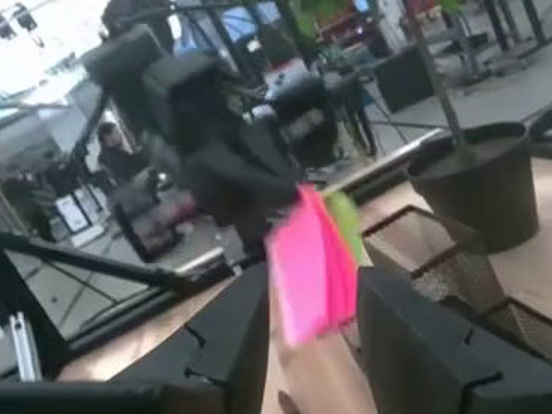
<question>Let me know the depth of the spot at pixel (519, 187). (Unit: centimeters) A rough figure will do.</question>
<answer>43cm.</answer>
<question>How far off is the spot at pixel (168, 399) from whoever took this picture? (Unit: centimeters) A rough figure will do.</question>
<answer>4cm.</answer>
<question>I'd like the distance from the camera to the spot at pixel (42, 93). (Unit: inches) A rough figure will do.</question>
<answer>131in.</answer>
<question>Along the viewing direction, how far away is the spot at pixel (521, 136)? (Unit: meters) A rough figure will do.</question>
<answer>0.47m.</answer>
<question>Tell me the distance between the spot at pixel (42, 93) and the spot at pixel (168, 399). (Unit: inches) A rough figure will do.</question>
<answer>148in.</answer>
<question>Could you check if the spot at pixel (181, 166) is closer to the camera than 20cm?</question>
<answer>No.</answer>
